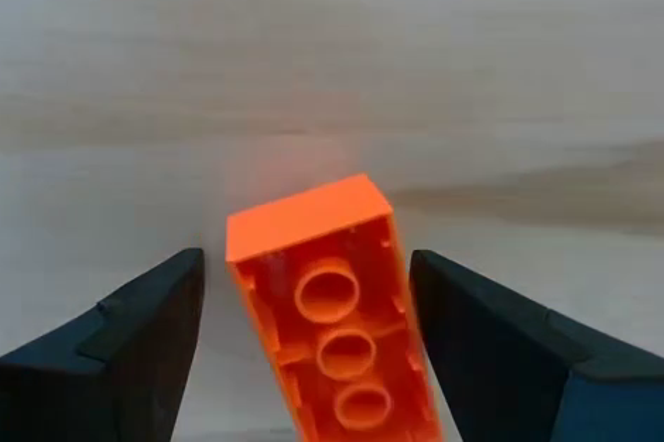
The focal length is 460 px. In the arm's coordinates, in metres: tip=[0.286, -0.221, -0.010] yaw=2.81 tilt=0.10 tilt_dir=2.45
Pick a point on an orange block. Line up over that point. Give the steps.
Orange block: pixel (315, 264)
Spot straight below the gripper: (315, 271)
Gap right in the image ≈ -0.003 m
Gap up in the image ≈ 0.013 m
Image right, in the arm's axes = (cos(yaw), sin(yaw)) = (cos(2.81), sin(2.81)) = (-0.946, 0.326)
Image up, in the arm's axes = (-sin(yaw), cos(yaw)) = (-0.326, -0.946)
Move = gap right × image right + gap up × image up = -0.003 × (-0.946, 0.326) + 0.013 × (-0.326, -0.946) = (-0.001, -0.013) m
Target = tip + move = (0.286, -0.221) + (-0.001, -0.013) = (0.285, -0.234) m
Distance to move = √((-0.001)² + (-0.013)²) = 0.013 m
Lined up before the move (within 0.02 m)? 0.013 < 0.02, so yes
